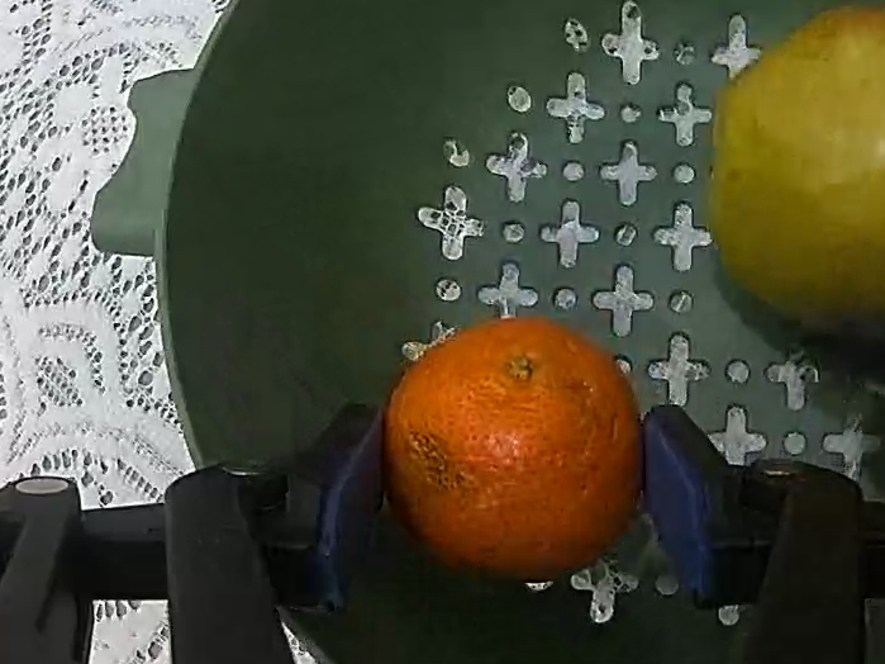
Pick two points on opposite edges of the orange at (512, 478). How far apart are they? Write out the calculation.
True size ~ 4.2 cm
Edge pixels: (512, 318), (512, 577)
Apparent size = 577 - 318 = 259 px
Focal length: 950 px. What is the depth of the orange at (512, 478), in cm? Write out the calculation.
Distance = focal length * true size / apparent size = 950 * 4.2 / 259 = 15.4 cm
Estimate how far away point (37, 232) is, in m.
0.245
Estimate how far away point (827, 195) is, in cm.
15.8
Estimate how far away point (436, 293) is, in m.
0.219
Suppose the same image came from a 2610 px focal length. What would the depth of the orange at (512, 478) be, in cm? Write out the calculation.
Distance = focal length * true size / apparent size = 2610 * 4.2 / 259 = 42.3 cm
